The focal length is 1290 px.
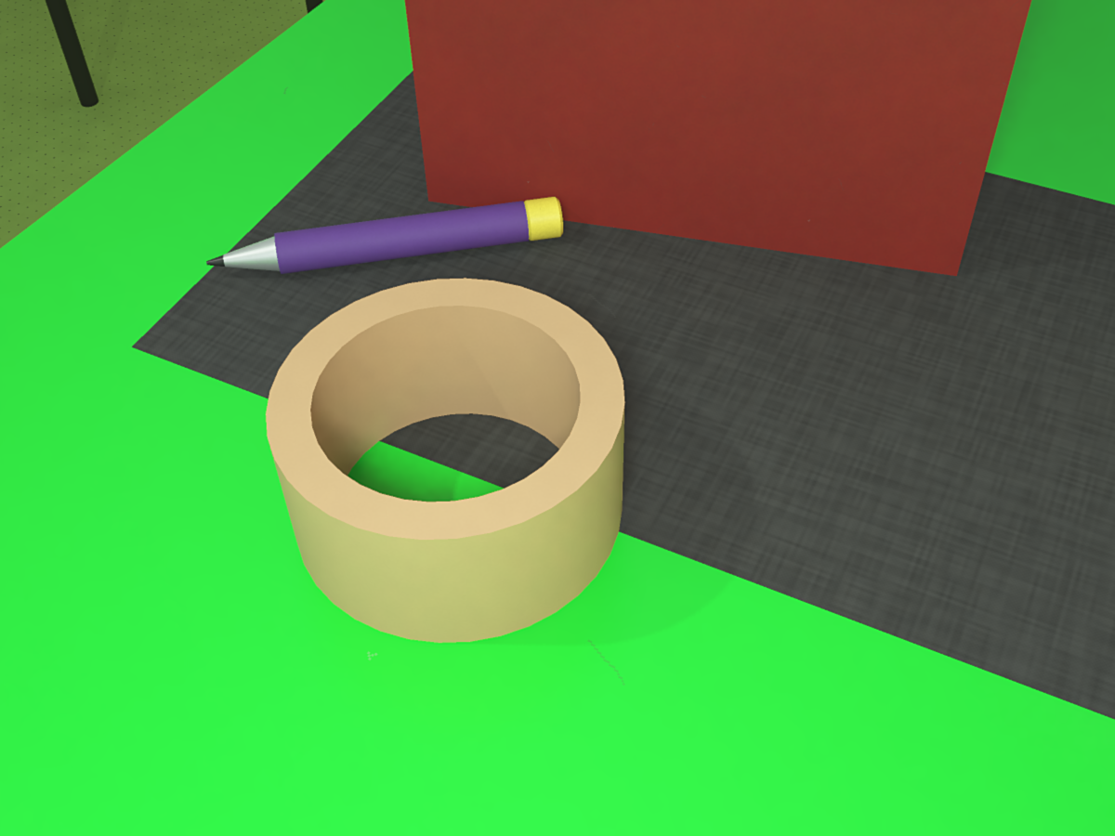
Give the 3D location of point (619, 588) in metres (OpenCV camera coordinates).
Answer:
(0.018, 0.050, 0.378)

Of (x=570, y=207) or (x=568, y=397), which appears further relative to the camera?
(x=570, y=207)

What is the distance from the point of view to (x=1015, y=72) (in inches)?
21.80

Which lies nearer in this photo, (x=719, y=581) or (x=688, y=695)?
(x=688, y=695)

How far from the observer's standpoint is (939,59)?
407mm

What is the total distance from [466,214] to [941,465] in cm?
19.0

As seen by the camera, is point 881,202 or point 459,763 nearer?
point 459,763

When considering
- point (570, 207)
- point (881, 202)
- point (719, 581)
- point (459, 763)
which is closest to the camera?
point (459, 763)

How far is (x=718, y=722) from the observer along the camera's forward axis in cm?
34.8

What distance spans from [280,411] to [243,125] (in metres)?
0.221

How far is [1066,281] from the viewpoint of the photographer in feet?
1.518

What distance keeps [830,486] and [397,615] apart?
14.0cm

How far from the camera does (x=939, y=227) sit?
45.3 cm

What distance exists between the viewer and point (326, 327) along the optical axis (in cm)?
38.5

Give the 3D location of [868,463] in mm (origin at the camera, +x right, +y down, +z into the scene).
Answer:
(98, 14, 407)

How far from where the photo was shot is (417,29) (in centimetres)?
44.6

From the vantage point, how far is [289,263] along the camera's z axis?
0.466 metres

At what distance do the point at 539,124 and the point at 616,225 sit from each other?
0.164ft

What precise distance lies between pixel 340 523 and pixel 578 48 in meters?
0.193

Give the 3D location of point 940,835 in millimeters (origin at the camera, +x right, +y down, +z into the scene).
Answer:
(96, 105, 325)

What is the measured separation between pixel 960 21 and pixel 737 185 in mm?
96

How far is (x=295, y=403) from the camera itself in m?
0.364

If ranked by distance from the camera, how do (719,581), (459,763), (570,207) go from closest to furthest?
(459,763) < (719,581) < (570,207)
